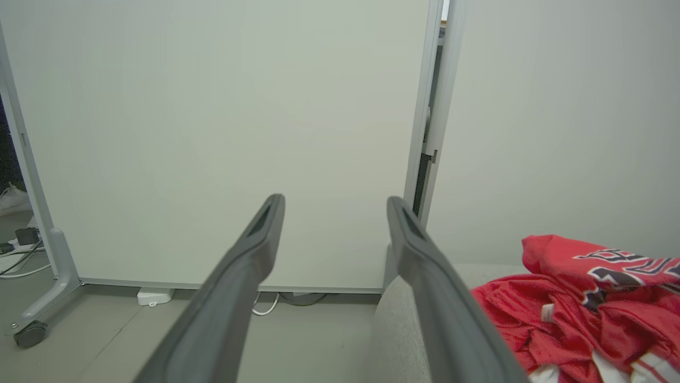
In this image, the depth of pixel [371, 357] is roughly 45.0 cm.
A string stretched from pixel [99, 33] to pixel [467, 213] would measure 97.3 cm.
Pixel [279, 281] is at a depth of 76.6 cm.
